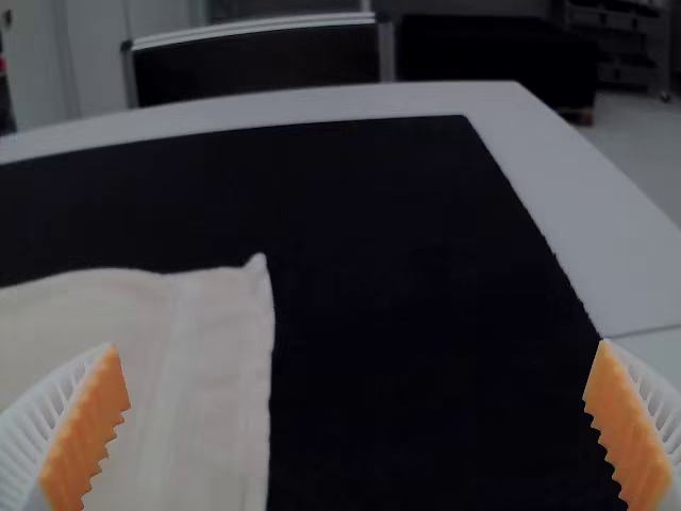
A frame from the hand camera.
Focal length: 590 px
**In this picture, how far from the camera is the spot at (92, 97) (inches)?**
It's roughly 117.1 in from the lens.

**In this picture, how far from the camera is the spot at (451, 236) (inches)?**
It's roughly 16.9 in from the lens.

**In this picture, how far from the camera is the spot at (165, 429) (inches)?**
It's roughly 10.9 in from the lens.

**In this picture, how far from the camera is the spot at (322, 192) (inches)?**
It's roughly 20.1 in from the lens.

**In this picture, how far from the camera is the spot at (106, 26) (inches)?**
It's roughly 109.2 in from the lens.

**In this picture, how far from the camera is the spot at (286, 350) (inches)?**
It's roughly 13.2 in from the lens.

